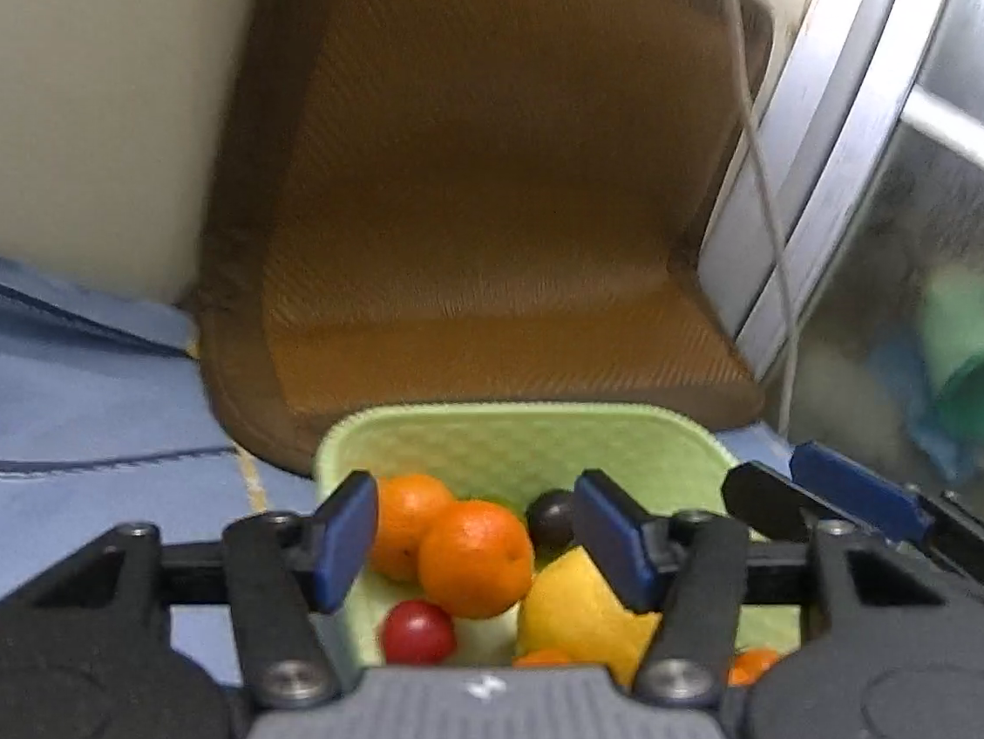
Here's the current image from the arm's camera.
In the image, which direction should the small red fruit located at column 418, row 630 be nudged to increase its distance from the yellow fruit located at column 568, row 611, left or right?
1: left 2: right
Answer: 1
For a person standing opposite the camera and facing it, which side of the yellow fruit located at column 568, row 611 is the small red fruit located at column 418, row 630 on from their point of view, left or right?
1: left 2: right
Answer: 2
